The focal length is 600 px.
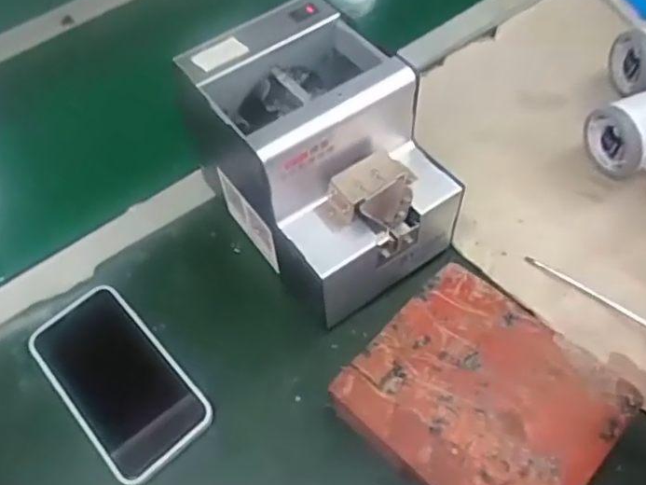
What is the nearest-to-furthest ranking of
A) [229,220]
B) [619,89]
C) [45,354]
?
[45,354]
[229,220]
[619,89]

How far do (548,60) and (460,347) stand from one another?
1.185 ft

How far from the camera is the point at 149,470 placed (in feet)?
1.289

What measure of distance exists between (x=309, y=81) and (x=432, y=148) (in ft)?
0.412

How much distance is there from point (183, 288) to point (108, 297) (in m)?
0.057

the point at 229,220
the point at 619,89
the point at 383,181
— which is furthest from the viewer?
the point at 619,89

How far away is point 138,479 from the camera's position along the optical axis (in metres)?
0.390

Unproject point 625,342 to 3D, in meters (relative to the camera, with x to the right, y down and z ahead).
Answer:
(0.210, 0.069, 0.431)

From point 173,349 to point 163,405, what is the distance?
0.141 feet

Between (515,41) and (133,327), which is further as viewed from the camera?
(515,41)

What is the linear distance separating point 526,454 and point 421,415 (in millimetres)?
61

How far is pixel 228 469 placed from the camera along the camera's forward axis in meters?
0.394

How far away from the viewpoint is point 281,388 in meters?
0.423

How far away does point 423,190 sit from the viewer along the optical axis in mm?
450

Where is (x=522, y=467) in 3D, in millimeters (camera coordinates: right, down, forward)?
(113, 127, 352)

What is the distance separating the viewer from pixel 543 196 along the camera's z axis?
1.650 ft

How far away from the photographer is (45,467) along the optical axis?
0.400 metres

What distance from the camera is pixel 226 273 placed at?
1.589 ft

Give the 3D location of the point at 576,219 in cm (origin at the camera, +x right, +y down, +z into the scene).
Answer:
(20.3, -1.9, 49.3)

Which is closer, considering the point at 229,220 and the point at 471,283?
the point at 471,283

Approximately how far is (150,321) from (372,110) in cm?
22.9

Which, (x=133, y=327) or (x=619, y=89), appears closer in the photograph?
(x=133, y=327)

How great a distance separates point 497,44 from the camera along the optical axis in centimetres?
61.4
